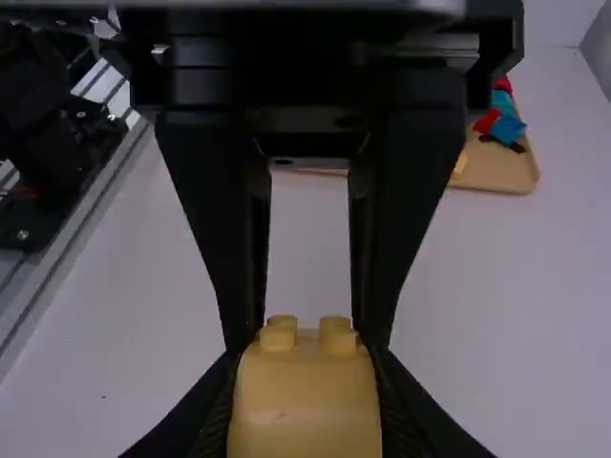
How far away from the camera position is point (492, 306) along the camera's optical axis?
0.369 m

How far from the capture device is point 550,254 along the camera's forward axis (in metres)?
0.407

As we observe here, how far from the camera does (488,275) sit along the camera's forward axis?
390 millimetres

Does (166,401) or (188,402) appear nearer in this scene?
(188,402)

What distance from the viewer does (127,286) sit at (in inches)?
14.89

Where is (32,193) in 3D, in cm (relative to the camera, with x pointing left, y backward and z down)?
(28.6, -38.7, -4.2)

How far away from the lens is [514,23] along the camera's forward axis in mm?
84

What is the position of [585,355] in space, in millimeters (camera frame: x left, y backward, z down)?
(-257, -342, 112)

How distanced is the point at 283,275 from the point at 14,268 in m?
0.256

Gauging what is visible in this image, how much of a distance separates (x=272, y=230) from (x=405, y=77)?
34.5 cm

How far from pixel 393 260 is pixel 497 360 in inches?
12.04

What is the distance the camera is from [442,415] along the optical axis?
62 mm

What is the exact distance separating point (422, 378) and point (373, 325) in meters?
0.262

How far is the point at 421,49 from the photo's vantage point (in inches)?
3.42

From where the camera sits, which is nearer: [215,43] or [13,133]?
[215,43]

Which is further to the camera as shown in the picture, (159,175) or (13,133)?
(159,175)

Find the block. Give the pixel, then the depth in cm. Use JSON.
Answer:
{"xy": [305, 405], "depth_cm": 7.7}

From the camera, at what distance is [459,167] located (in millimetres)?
457
